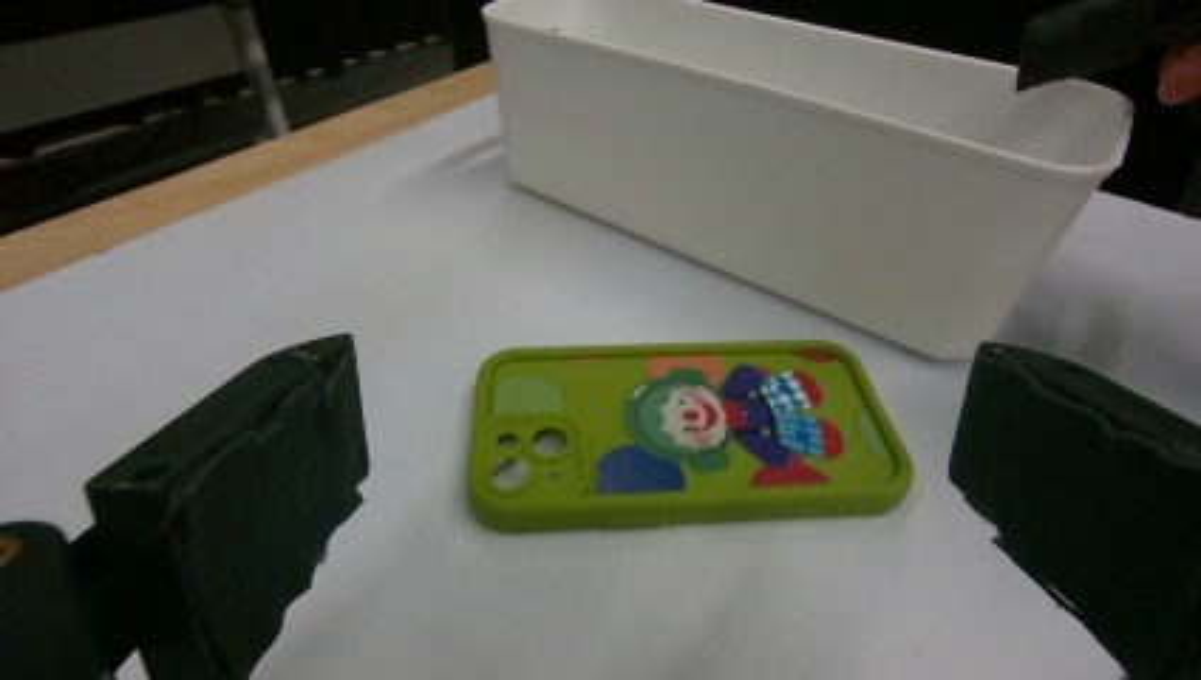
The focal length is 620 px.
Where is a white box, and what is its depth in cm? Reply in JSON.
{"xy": [839, 162], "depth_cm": 23.2}
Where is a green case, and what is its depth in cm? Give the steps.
Location: (638, 434)
Edges: (472, 442), (891, 426)
Size in pixels = √((891 − 472)² + (442 − 426)²) = 419 px
Physical size ≈ 14.8 cm
Distance from the camera = focal length × physical size ÷ size in pixels = 620 × 14.8 ÷ 419 = 21.9 cm
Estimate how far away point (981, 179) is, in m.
0.20
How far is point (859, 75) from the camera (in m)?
0.30
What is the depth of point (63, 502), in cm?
20.0
